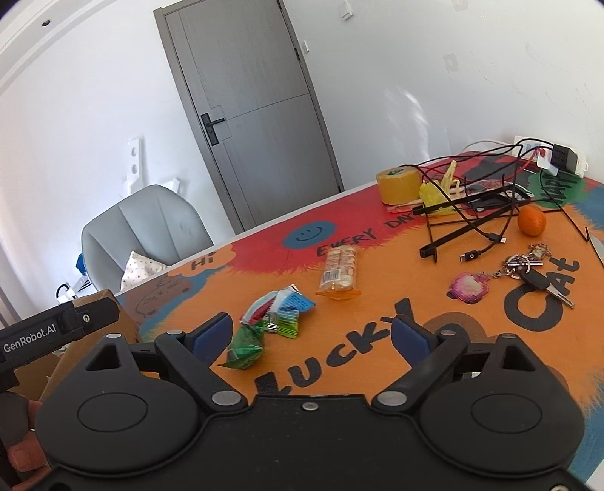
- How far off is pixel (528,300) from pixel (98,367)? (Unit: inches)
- approx 12.4 in
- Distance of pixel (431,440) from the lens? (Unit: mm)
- Maybe 41 mm.
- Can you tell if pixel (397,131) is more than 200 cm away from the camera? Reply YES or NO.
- NO
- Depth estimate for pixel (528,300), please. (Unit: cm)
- It's 21.0 cm away.
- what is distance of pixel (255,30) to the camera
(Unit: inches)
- Pixel (255,30) sits about 56.6 in away.
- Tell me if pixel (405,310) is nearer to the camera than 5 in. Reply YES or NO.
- NO
